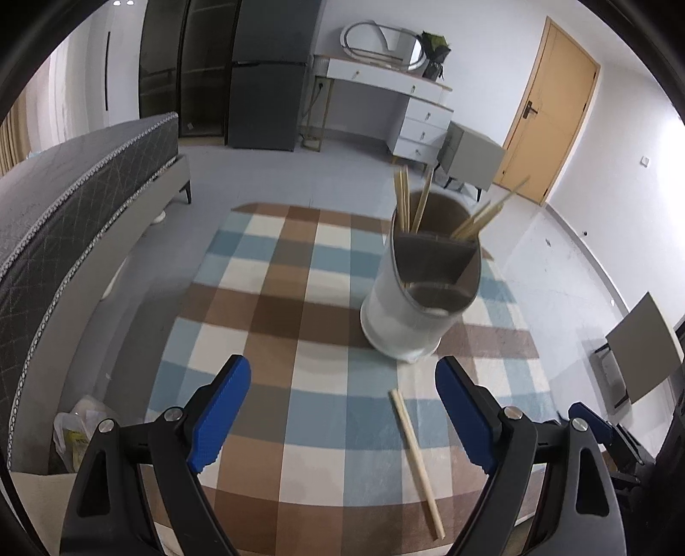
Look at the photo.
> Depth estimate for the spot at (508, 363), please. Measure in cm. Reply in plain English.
In this image, the depth of the spot at (508, 363) is roughly 35.3cm.
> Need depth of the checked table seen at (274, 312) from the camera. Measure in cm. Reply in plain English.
From where the picture was taken, the checked table seen at (274, 312) is about 34.0cm away.
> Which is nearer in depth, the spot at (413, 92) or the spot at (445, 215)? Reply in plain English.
Of the spot at (413, 92) and the spot at (445, 215), the camera is closer to the spot at (445, 215).
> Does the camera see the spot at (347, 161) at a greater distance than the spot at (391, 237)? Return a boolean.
True
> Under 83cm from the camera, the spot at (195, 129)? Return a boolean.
False
